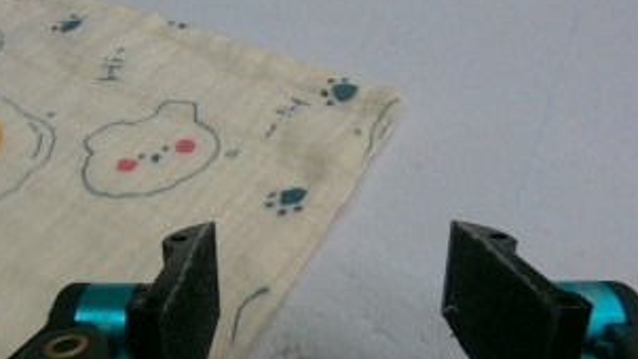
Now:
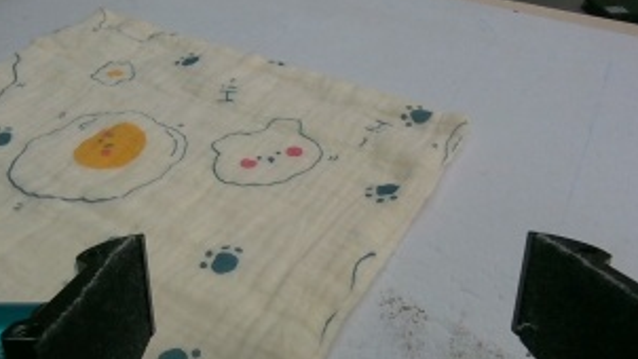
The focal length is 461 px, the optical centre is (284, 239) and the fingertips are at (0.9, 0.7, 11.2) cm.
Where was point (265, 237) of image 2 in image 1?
[134, 269]
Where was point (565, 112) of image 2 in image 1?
[520, 80]
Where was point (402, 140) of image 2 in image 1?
[319, 126]
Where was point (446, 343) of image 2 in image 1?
out of view
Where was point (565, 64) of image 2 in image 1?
[526, 15]
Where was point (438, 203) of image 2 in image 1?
[356, 210]
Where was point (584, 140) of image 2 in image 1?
[540, 116]
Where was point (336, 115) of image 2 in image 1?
[242, 93]
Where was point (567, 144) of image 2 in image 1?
[519, 123]
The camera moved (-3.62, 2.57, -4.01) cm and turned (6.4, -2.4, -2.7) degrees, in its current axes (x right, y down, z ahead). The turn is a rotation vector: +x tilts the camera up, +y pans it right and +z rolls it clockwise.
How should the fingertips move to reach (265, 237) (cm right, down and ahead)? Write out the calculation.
Match in image 1: (134, 269)
Lens distortion: small
Corrected for the turn = (134, 269) rotated by (-6.4, 2.4, 2.7) degrees = (151, 314)
Parallax in x = 151 - 265 = -114 px
Pixels from centre = 151 - 284 = -133 px
Depth = (focal length × move right - pixels from centre × move ahead) / parallax = (461 × (-3.62) - (-133) × (-4.01)) / (-114) = (-1668.82 - 533.33) / (-114) = -2202.15 / (-114) = 19.3 cm
Right of the camera = (x - centre x) × depth / focal length = (265 - 284) × 19.3 / 461 = -0.8 cm
Down from the camera = (y - centre y) × depth / focal length = (237 - 239) × 19.3 / 461 = -0.1 cm
From the fingertips = (right, down, depth) - fingertips = (-0.8, -0.1, 19.3) - (0.9, 0.7, 11.2) = (-1.7, -0.8, 8.1) cm
Would the fingertips close on that exact spot? no
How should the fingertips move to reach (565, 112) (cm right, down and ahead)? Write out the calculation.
Match in image 1: (520, 80)
Lens distortion: small
Corrected for the turn = (520, 80) rotated by (-6.4, 2.4, 2.7) degrees = (543, 144)
Parallax in y = 144 - 112 = 32 px
Pixels from centre = 144 - 239 = -95 px
Depth = (focal length × move down - pixels from centre × move ahead) / parallax = (461 × 2.57 - (-95) × (-4.01)) / 32 = (1184.77 - 380.95) / 32 = 803.82 / 32 = 25.1 cm
Right of the camera ≈ 15.5 cm
Down from the camera ≈ -7.0 cm
From the fingertips = (right, down, depth) - fingertips = (15.5, -7.0, 25.1) - (0.9, 0.7, 11.2) = (14.6, -7.7, 13.9) cm
Would the fingertips close on that exact spot? no
